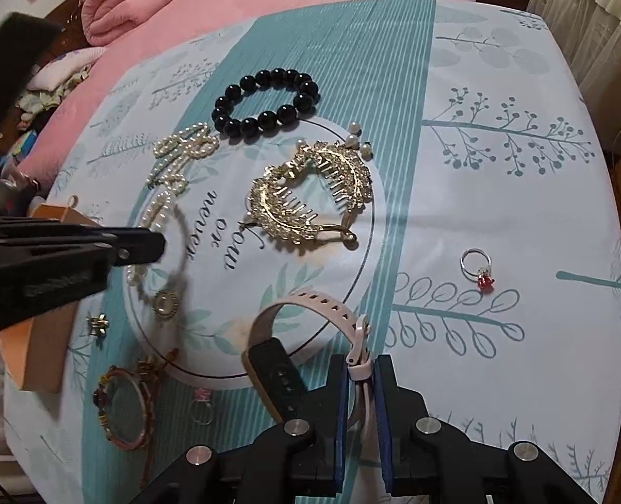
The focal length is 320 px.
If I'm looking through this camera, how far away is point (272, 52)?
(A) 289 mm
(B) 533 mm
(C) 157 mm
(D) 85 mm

(A)

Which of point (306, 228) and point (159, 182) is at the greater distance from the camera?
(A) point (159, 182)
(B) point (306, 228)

(A)

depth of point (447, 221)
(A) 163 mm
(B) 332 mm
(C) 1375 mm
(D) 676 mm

(A)

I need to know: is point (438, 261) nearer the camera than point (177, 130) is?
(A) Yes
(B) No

(A)

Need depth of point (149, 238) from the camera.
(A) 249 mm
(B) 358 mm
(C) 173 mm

(C)

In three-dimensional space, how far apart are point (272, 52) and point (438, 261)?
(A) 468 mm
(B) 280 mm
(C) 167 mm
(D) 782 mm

(B)

